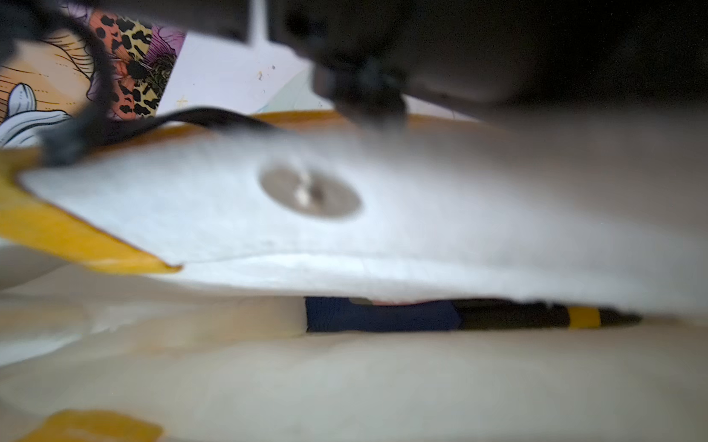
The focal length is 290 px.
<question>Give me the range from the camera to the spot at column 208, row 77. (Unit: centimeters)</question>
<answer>45.6 cm</answer>
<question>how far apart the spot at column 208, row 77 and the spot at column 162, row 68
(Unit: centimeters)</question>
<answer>12.1 cm</answer>
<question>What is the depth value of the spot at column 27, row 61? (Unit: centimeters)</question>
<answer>39.4 cm</answer>
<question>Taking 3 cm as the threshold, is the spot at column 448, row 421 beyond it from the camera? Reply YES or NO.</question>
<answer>YES</answer>
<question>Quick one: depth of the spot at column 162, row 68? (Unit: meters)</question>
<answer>0.512 m</answer>
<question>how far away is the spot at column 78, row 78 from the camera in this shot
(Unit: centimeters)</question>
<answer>43.5 cm</answer>
